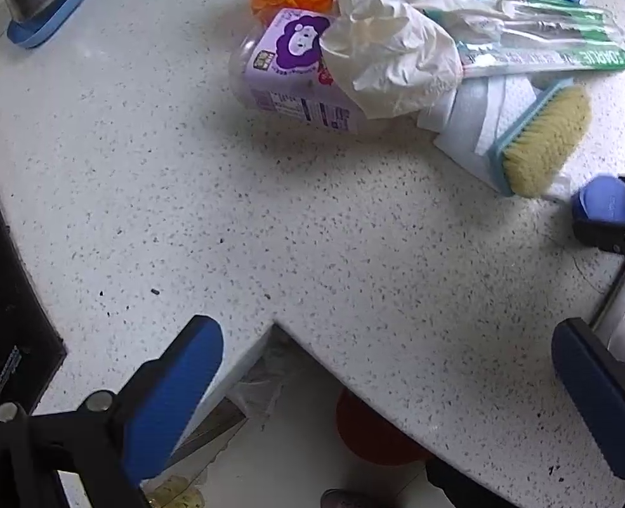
[request] Compared to the spot at [532, 130], how much farther from the lens is the spot at [507, 203]? Use cm. Use a full sentence.
[reply] The range offset of the spot at [507, 203] beyond the spot at [532, 130] is 3.3 cm.
[request] what is distance of the spot at [507, 15] to the camera
Use cm. Use a full sentence.
[reply] The spot at [507, 15] lies at roughly 16.8 cm from the camera.
[request] What distance separates the spot at [507, 203] from the spot at [532, 130]? Use cm. Use a full sentence.
[reply] The direct distance between the spot at [507, 203] and the spot at [532, 130] works out to 5.0 cm.
